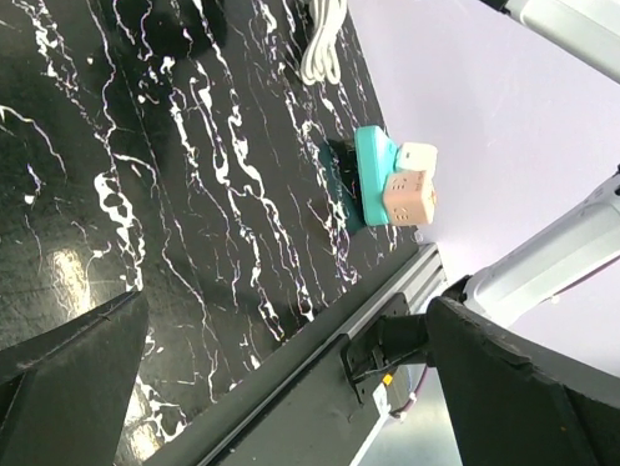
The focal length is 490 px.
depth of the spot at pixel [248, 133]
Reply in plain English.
The spot at pixel [248, 133] lies at roughly 51.1 centimetres from the camera.
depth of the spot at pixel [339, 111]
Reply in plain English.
The spot at pixel [339, 111] lies at roughly 69.6 centimetres from the camera.
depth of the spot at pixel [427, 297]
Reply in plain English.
The spot at pixel [427, 297] lies at roughly 82.2 centimetres from the camera.
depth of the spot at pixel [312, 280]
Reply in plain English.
The spot at pixel [312, 280] lies at roughly 55.3 centimetres from the camera.
